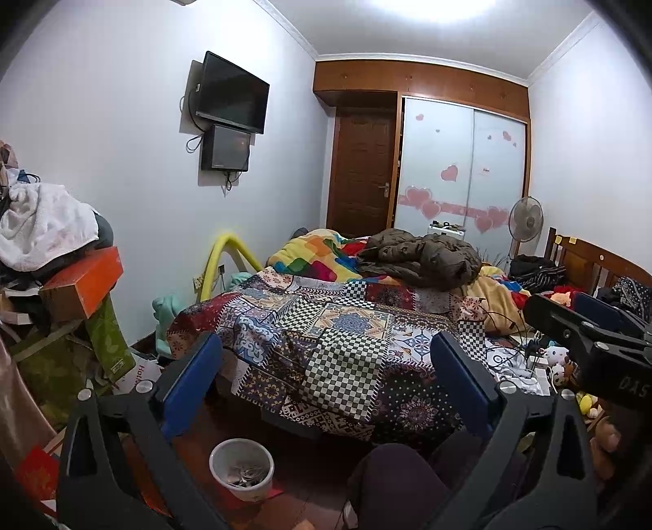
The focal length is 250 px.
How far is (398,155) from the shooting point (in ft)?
7.827

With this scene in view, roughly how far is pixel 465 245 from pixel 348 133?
2.532 m

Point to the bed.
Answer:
(587, 261)

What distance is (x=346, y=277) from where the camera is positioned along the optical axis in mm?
1173

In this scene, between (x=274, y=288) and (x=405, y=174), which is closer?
(x=274, y=288)

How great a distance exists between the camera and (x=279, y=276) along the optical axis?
1.205 m

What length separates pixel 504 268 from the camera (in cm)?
223.4

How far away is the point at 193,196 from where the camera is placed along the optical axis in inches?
51.83

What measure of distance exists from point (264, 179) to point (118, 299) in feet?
4.937

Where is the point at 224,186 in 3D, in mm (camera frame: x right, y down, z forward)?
(-691, -518, 1560)

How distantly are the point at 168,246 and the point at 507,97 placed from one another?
3.388 metres

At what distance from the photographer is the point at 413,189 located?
2.442 m

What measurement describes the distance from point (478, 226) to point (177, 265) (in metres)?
2.739

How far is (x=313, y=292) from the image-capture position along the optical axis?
1127 millimetres

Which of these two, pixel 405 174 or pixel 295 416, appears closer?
pixel 295 416

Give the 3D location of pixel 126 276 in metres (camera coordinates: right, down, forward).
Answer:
(-0.988, 0.070, 0.951)

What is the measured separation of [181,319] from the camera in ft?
2.312

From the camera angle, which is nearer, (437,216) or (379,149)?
(437,216)
